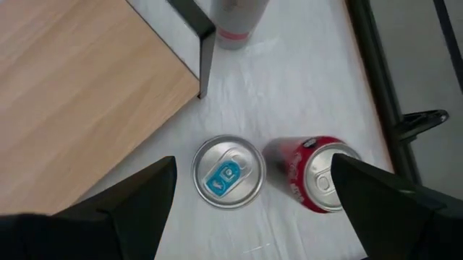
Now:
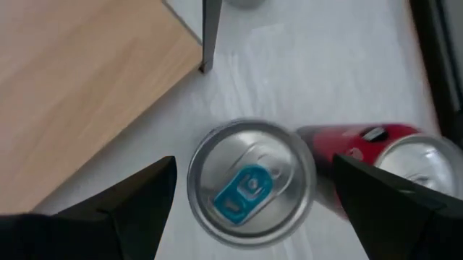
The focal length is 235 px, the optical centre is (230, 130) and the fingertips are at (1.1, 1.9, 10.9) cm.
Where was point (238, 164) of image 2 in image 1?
[220, 160]
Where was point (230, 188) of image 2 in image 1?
[215, 175]
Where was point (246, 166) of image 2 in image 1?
[225, 162]
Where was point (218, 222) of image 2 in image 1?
[209, 195]
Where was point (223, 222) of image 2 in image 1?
[212, 195]
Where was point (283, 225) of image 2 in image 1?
[248, 197]
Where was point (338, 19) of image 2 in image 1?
[302, 55]
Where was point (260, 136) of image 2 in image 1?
[234, 145]
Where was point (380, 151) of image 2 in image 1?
[310, 154]
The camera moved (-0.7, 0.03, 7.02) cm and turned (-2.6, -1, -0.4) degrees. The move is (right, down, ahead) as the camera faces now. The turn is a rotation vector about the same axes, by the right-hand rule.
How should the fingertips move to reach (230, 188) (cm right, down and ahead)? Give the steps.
Same point in image 1: (215, 175)
Lens distortion: small
Without the rotation = (215, 175) rotated by (2.6, 1, 0.4) degrees = (219, 164)
Shift in y = 164 - 188 = -24 px
Pixels from centre = 164 - 130 = 34 px
Depth = (focal length * move down - pixels from centre * move ahead) / shift = (235 * 0.03 - 34 * 7.02) / (-24) = (7.05 - 238.68) / (-24) = -231.63 / (-24) = 9.7 cm
Right of the camera = (x - centre x) * depth / focal length = (230 - 230) * 9.7 / 235 = 0.0 cm
Down from the camera = (y - centre y) * depth / focal length = (188 - 130) * 9.7 / 235 = 2.4 cm
From the fingertips = (right, down, depth) - fingertips = (0.0, 2.4, 9.7) - (1.1, 1.9, 10.9) = (-1.1, 0.5, -1.2) cm
Between the fingers? yes
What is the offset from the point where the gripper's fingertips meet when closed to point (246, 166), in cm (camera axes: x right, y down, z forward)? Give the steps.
Same point in image 1: (225, 162)
Lens distortion: small
Without the rotation = (225, 162) rotated by (2.6, 1, 0.4) degrees = (229, 151)
Shift in x = 229 - 246 = -17 px
Pixels from centre = 229 - 230 = -1 px
Depth = (focal length * move right - pixels from centre * move ahead) / shift = (235 * (-0.7) - (-1) * 7.02) / (-17) = (-164.5 - (-7.02)) / (-17) = -157.48 / (-17) = 9.3 cm
Right of the camera = (x - centre x) * depth / focal length = (246 - 230) * 9.3 / 235 = 0.6 cm
Down from the camera = (y - centre y) * depth / focal length = (166 - 130) * 9.3 / 235 = 1.4 cm
From the fingertips = (right, down, depth) - fingertips = (0.6, 1.4, 9.3) - (1.1, 1.9, 10.9) = (-0.5, -0.5, -1.6) cm
Between the fingers? yes
